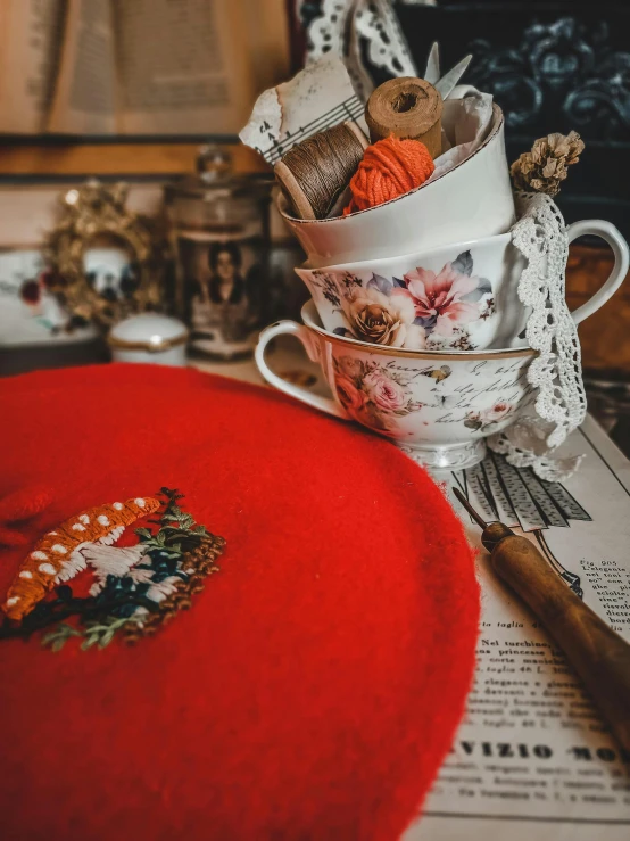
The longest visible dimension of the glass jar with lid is 5.2 in.
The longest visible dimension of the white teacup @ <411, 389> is 4.6 in.
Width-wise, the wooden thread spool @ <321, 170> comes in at 1.1 in.
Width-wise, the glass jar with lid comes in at 2.2 in.
